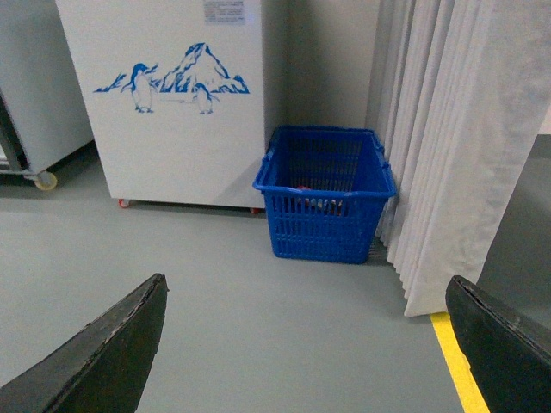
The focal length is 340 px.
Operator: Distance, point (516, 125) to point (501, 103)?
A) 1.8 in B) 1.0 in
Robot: A) 1.8 in
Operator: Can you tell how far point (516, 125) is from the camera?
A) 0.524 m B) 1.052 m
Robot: A) 0.524 m
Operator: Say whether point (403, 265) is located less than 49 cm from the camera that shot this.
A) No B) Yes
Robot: A) No
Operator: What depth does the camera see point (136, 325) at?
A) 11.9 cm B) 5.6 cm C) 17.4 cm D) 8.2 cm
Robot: D) 8.2 cm
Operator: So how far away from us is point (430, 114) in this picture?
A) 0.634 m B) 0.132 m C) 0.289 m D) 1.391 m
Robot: A) 0.634 m
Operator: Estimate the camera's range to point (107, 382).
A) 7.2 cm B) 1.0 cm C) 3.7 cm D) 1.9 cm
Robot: A) 7.2 cm
